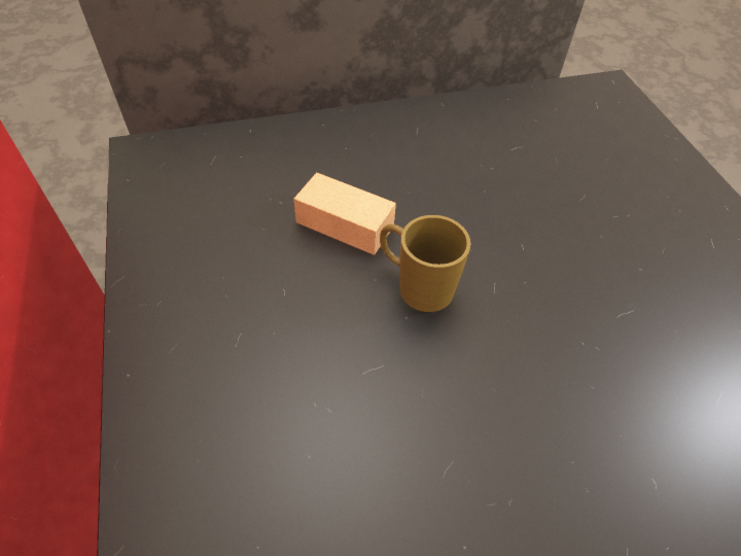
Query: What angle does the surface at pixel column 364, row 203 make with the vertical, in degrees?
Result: 90°
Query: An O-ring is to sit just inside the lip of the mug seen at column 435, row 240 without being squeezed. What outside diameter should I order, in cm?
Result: 8.0 cm
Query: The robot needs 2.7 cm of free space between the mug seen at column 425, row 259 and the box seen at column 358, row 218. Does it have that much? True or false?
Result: False
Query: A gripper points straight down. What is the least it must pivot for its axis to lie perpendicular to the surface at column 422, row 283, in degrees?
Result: 87°
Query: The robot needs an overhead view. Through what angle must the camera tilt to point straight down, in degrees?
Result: 38°
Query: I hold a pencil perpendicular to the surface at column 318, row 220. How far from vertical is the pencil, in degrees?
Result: 90°
